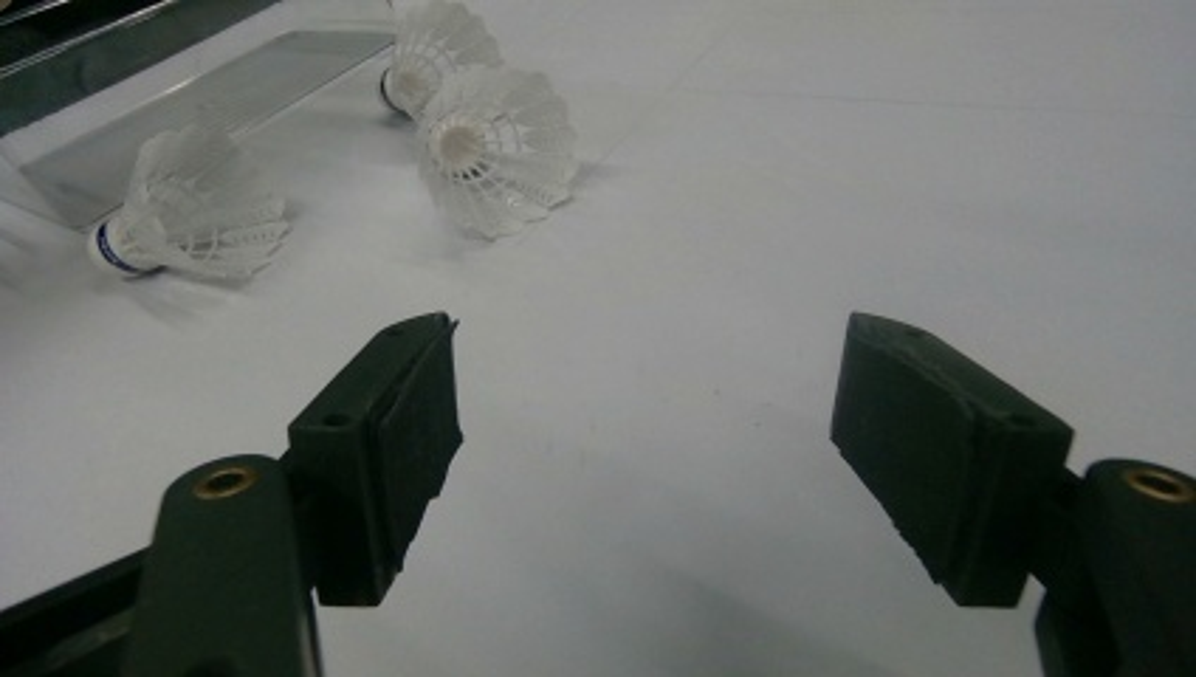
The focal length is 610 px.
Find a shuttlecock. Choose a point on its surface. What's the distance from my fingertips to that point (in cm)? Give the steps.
Where the fingertips would meet: at (645, 385), depth ≈ 11.2 cm
Shuttlecock: at (196, 224), depth ≈ 27.5 cm
Forward = object depth - fingertip depth = 27.5 - 11.2 = 16.3 cm
Right of the fingertips ≈ -19.0 cm
Down from the fingertips ≈ -6.1 cm
Total distance = √(forward² + right² + down²) = √(16.3² + (-19.0)² + (-6.1)²) = 25.8 cm
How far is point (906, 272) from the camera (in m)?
0.191
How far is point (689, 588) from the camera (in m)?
0.134
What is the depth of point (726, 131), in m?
0.272
